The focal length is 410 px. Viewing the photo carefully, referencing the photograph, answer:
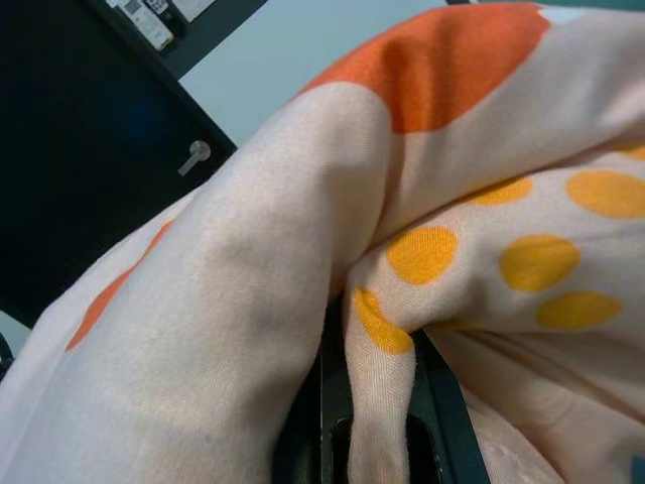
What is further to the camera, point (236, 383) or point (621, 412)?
point (621, 412)

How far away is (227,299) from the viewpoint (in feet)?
0.20

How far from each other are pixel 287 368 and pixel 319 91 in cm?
4.8

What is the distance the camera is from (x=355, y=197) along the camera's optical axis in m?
0.07

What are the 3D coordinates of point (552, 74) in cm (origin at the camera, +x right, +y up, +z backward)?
(4.4, 3.1, -7.8)

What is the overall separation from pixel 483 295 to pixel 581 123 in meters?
0.04

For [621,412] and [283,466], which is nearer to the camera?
[283,466]

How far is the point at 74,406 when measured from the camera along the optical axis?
0.203 feet

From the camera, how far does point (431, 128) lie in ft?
0.24

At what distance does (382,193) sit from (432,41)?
29 mm

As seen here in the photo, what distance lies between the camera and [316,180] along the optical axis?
67mm

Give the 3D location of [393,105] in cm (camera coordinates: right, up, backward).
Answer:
(1.3, 2.4, -7.3)

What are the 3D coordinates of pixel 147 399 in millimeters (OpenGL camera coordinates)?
(-25, -23, -57)

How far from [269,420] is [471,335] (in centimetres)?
4.8

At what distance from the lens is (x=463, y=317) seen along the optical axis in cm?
7.7

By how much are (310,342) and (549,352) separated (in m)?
0.06

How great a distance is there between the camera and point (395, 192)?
0.08 metres

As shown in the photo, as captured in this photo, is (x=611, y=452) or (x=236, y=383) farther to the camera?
(x=611, y=452)

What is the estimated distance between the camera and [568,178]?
0.08 metres

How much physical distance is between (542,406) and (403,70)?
0.08 metres

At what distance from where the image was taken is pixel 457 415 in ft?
0.22
